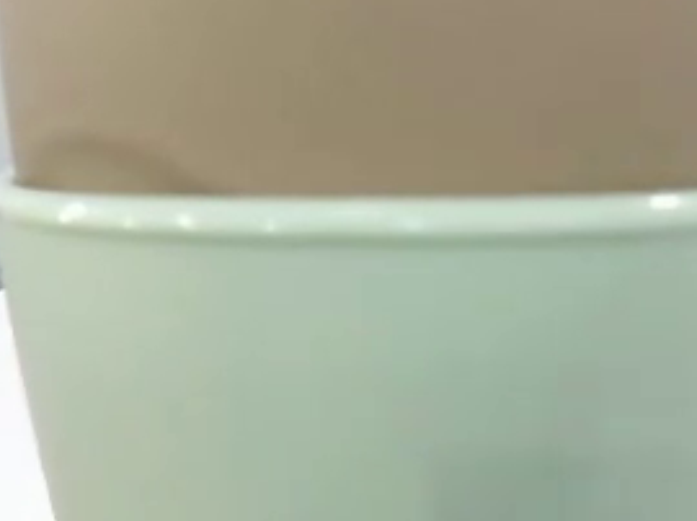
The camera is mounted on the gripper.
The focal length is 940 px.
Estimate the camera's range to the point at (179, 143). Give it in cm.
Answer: 6.3 cm
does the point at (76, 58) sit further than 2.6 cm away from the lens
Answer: Yes
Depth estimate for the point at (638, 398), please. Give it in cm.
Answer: 6.3 cm
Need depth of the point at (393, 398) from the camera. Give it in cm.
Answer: 6.1 cm
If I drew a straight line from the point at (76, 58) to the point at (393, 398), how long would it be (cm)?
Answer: 3.2 cm
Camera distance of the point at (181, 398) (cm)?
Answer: 6.4 cm
